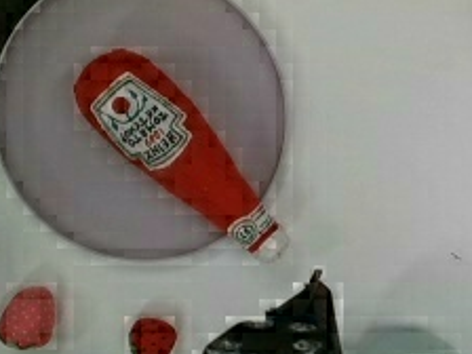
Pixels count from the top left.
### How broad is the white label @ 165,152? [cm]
I'd say 7.2 cm.

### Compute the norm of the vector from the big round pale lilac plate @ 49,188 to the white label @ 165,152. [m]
Roughly 0.114 m.

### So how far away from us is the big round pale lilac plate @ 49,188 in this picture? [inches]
I'd estimate 21.6 in.

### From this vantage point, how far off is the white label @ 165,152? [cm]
Maybe 51.4 cm.

